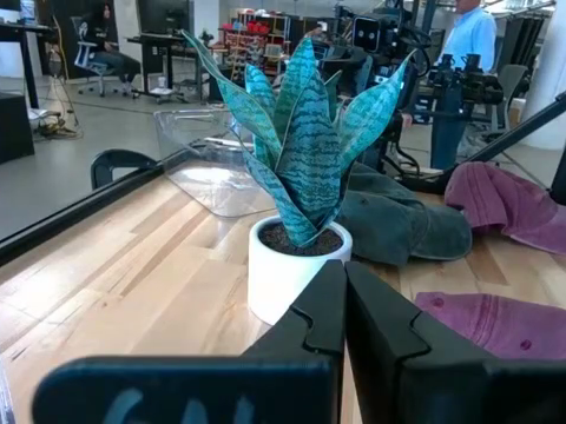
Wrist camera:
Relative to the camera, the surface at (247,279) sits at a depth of 417mm.
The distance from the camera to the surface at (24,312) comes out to 347mm.
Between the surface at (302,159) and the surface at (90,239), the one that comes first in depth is the surface at (302,159).
